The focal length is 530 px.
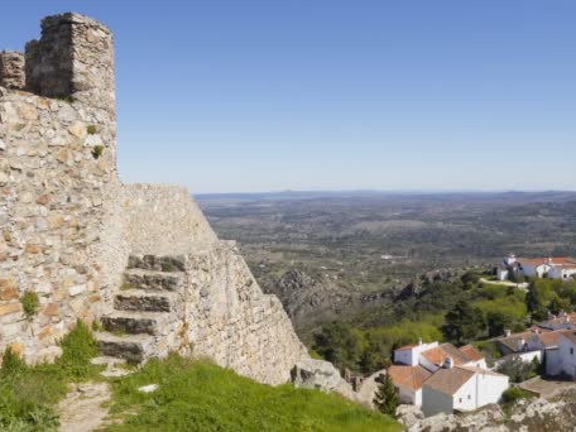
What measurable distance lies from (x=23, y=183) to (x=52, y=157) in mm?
618

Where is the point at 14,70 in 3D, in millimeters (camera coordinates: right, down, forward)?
(-4149, -2219, 8361)

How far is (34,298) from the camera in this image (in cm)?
687

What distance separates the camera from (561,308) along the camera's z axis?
75159 millimetres

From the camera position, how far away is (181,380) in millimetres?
7121

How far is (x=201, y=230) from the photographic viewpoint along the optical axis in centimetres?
1245

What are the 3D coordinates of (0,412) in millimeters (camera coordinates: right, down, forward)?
(-2913, 1998, 5595)

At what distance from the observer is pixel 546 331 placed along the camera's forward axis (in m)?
59.0

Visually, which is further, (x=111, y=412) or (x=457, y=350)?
(x=457, y=350)

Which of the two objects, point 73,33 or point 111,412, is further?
point 73,33

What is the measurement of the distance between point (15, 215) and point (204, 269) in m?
3.23

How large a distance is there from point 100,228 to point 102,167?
36.0 inches

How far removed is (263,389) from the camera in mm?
7567

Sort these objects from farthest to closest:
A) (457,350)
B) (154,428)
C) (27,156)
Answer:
(457,350) > (27,156) > (154,428)

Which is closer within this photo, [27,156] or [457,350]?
[27,156]

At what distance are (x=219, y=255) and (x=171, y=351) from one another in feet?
7.21

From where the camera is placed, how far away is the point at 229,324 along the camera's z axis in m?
10.1

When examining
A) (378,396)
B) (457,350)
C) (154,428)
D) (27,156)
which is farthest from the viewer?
(457,350)

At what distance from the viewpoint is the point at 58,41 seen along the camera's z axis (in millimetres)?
7941

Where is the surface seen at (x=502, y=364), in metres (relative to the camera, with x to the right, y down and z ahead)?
(21.92, 15.21, 53.14)

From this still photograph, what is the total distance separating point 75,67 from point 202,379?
15.8 ft

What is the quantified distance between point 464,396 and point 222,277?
39232mm

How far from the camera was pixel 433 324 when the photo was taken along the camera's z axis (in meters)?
76.9
